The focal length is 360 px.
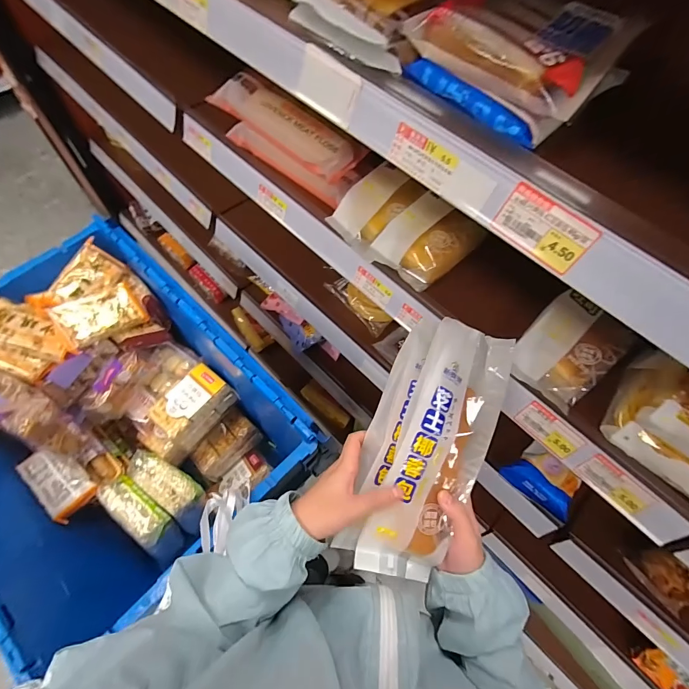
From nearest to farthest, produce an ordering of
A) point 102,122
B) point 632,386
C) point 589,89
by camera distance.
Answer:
point 589,89, point 632,386, point 102,122

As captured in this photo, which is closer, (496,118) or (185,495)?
(496,118)

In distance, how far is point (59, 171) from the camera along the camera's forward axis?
85.32 inches

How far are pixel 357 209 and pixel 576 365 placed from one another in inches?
12.46

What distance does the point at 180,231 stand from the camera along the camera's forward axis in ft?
4.007

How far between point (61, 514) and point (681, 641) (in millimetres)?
948

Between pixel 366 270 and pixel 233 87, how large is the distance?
0.308 m

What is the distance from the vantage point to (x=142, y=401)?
679mm

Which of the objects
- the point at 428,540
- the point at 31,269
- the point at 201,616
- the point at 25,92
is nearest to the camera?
the point at 201,616

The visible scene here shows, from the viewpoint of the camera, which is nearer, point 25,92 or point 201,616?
point 201,616

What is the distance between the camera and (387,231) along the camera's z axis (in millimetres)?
447

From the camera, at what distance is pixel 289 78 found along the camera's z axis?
1.199ft

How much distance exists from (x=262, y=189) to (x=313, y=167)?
0.118 metres

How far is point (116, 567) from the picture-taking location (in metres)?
0.598

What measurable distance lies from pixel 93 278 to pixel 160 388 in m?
0.229

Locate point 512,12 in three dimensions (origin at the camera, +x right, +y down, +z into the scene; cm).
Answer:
(12.6, -24.9, 28.0)

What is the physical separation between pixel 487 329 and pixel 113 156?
5.122ft

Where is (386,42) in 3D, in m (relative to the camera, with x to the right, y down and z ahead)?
(0.032, -0.226, 0.278)

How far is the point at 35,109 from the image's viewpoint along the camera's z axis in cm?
131.0

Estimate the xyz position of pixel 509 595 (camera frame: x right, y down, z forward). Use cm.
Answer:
(15.0, 22.9, 31.4)

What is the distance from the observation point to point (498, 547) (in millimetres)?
802

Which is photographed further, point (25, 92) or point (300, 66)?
point (25, 92)

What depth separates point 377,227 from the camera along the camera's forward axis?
46.9 centimetres
